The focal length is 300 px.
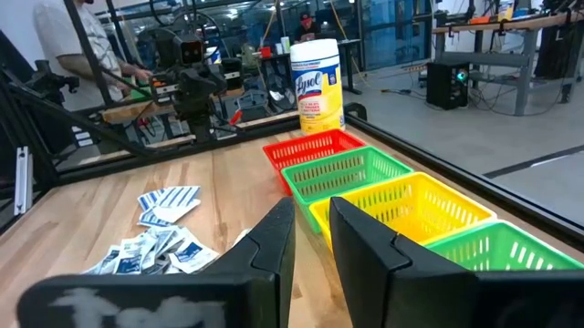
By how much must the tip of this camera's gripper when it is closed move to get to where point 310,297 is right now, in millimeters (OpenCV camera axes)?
(9, 116, 185)

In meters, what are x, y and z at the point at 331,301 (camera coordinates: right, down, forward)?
(0.040, 0.135, 0.287)

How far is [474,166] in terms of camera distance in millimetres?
2116

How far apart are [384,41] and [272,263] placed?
5.37 metres

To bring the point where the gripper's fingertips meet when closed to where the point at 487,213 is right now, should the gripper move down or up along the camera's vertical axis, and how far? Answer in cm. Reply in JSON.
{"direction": "down", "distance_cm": 3.0}

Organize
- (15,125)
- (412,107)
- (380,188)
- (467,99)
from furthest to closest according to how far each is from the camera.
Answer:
1. (412,107)
2. (467,99)
3. (15,125)
4. (380,188)

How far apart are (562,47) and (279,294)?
373.9 centimetres

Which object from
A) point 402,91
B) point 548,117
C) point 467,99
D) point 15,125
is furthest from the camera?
point 402,91

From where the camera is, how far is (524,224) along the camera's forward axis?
0.34 metres

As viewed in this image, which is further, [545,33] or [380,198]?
[545,33]

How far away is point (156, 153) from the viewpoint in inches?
28.58

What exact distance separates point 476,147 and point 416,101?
1537mm

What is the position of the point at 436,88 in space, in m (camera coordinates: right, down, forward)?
(1.627, -0.821, 3.305)

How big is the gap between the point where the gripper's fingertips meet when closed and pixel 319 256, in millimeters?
255

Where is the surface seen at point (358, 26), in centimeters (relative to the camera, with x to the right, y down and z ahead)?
(106.4, -214.2, 468.5)

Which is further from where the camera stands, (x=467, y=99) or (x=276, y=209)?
(x=467, y=99)

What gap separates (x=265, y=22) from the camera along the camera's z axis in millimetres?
4292

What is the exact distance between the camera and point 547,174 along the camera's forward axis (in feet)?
6.12

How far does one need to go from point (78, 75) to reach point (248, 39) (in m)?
2.88

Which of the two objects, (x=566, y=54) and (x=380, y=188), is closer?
(x=380, y=188)

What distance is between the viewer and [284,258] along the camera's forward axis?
6.9 cm

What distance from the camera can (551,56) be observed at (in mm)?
2720

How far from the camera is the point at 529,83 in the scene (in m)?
2.73

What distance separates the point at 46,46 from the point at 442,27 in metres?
3.70

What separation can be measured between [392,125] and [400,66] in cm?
231.0

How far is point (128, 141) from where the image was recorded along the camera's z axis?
699 millimetres

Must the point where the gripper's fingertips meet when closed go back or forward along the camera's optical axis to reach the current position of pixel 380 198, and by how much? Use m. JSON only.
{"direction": "forward", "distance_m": 0.254}
